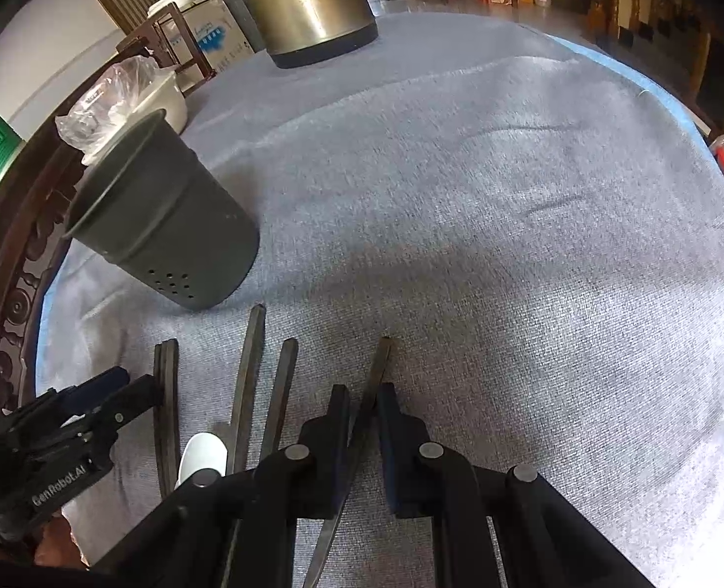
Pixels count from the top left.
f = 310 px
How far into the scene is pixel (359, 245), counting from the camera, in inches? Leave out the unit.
6.4
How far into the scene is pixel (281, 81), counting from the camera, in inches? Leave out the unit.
12.0
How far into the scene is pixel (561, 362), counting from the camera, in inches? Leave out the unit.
4.4
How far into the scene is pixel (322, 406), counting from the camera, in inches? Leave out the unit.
5.2
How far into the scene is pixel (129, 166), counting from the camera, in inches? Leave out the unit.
3.5
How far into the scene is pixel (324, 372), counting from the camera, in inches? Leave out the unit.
5.4
